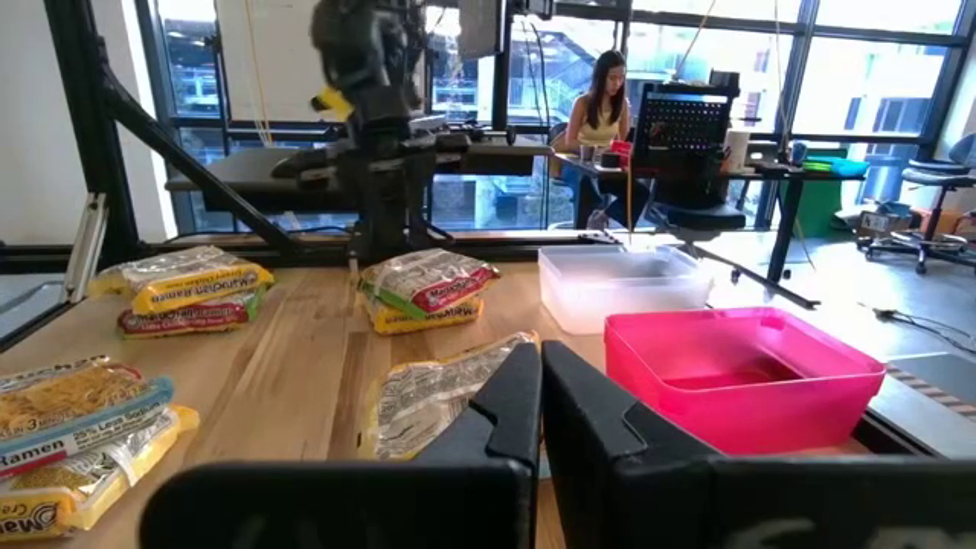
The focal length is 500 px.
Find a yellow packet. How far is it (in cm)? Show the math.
Location: (391, 321)
Opposite edges: (369, 315), (479, 317)
Apparent size = √((479 - 369)² + (317 - 315)²) = 110 px
Physical size ≈ 11.9 cm
Distance = focal length × physical size / apparent size = 500 × 11.9 / 110 = 54.1 cm
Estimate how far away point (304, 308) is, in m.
0.584
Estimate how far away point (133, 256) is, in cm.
67.2
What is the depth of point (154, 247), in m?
0.693
